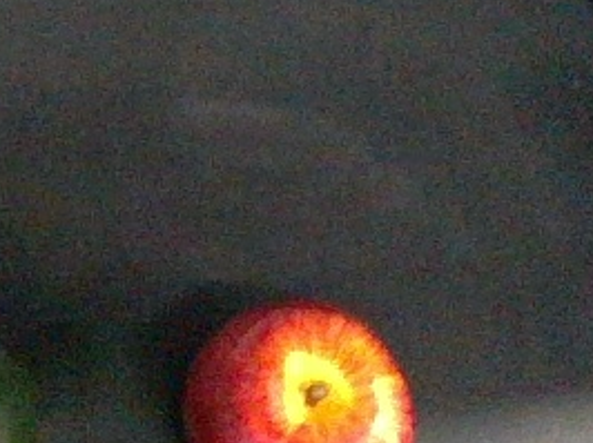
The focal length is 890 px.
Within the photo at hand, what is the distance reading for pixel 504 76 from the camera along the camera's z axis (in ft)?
1.520

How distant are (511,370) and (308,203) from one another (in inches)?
4.33

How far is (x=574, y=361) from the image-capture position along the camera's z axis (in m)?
0.405

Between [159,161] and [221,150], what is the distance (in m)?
0.029

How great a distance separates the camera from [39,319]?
0.340m

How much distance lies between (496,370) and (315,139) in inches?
5.00

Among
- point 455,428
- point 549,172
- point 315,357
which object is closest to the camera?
point 315,357

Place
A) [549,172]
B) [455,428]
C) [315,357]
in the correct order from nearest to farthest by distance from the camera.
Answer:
[315,357] → [455,428] → [549,172]

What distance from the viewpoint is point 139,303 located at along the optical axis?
1.164ft

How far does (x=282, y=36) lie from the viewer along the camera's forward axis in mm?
435

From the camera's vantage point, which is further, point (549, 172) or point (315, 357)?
point (549, 172)

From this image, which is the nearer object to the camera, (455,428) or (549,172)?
(455,428)

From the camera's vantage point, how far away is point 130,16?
1.357 ft

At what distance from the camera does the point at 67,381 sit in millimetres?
332

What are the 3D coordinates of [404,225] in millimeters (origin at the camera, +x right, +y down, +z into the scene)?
(47, 1, 409)

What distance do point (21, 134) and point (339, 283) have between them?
15.1 cm

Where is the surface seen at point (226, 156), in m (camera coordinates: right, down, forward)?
(-0.032, -0.029, 0.397)

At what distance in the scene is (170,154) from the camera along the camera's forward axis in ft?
1.277

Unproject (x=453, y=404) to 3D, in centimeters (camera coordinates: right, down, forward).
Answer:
(6.2, 7.4, 37.8)

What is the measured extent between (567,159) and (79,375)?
10.21 inches

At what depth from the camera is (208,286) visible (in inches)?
14.47

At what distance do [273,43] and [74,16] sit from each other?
9.7 cm
